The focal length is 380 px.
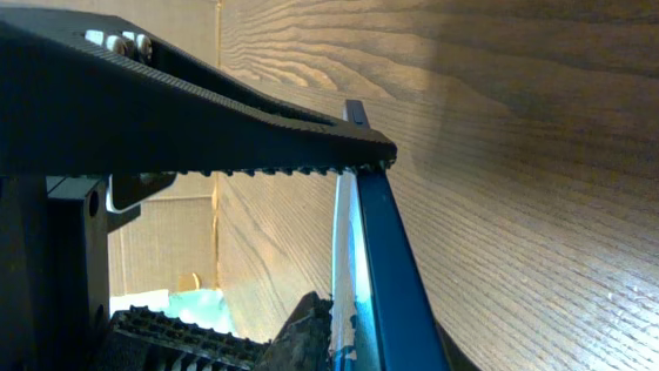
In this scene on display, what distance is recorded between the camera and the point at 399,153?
0.22 meters

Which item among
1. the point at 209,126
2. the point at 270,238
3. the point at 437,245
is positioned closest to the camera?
the point at 209,126

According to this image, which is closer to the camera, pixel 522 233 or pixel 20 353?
pixel 20 353

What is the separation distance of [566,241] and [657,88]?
0.06 m

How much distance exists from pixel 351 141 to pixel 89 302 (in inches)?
3.52

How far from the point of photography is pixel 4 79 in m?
0.05

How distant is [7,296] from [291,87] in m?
0.34

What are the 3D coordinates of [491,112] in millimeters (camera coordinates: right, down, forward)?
(70, -32, 161)

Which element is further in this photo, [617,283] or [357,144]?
[617,283]

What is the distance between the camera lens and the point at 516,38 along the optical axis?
0.15 metres

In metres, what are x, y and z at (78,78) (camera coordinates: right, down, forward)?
(-0.033, -0.014, 0.051)

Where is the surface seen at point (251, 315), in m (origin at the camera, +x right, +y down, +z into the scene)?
(-0.115, 0.193, 0.575)

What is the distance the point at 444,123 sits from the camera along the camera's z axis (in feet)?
0.61

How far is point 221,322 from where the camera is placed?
90.3 cm

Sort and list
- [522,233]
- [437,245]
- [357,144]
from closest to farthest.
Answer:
1. [357,144]
2. [522,233]
3. [437,245]

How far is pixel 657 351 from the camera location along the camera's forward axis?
0.357ft

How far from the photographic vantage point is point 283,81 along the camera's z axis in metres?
0.41

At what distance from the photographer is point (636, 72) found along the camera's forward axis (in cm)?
11.1

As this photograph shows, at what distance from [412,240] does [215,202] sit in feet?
2.18

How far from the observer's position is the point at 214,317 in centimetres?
90.1

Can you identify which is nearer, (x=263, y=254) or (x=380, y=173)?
(x=380, y=173)

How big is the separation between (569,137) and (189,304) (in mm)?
881

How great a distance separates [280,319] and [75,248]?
373mm
